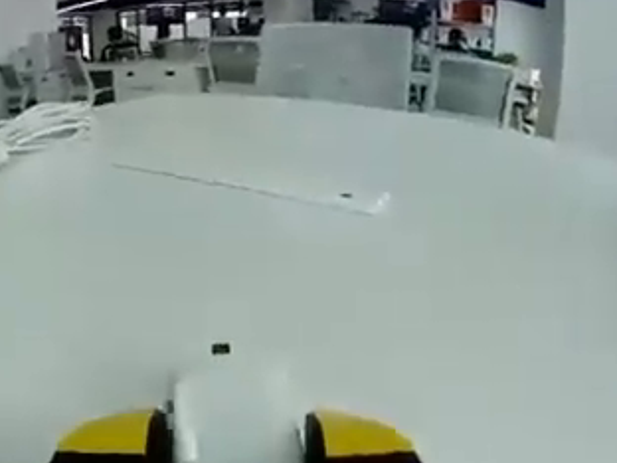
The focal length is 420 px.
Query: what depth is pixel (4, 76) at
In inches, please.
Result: 130.7 in.
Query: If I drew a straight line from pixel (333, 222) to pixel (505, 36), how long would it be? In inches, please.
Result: 206.6 in.
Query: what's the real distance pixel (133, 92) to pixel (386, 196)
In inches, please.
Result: 111.9 in.
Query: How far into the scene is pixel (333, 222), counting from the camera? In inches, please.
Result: 12.0 in.
